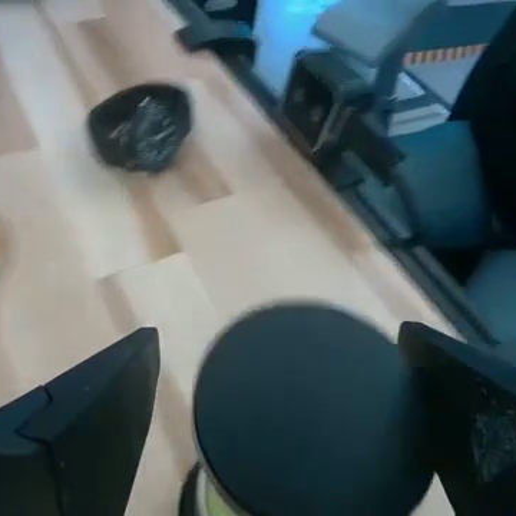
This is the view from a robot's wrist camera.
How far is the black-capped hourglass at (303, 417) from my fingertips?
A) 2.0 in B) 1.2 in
B
